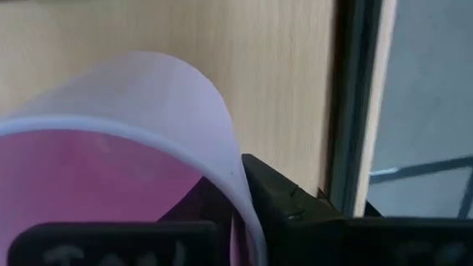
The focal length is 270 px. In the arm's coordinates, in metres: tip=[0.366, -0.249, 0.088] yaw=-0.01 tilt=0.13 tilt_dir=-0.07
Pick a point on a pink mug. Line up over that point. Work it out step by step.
Pink mug: pixel (99, 173)
Going straight down, the gripper lands at: (214, 116)
Error right in the image ≈ -0.062 m
Error up in the image ≈ -0.018 m
Image right, in the arm's axes = (cos(yaw), sin(yaw)) = (cos(-0.01), sin(-0.01)) = (1.000, -0.010)
Image up, in the arm's axes = (-sin(yaw), cos(yaw)) = (0.010, 1.000)
Move = error right × image right + error up × image up = -0.062 × (1.000, -0.010) + (-0.018) × (0.010, 1.000) = (-0.062, -0.017) m
New position = tip + move = (0.366, -0.249) + (-0.062, -0.017) = (0.304, -0.266) m
Length of the move = √((-0.062)² + (-0.017)²) = 0.064 m
Lined up before moving (within 0.02 m)? 0.064 ≥ 0.02, so no
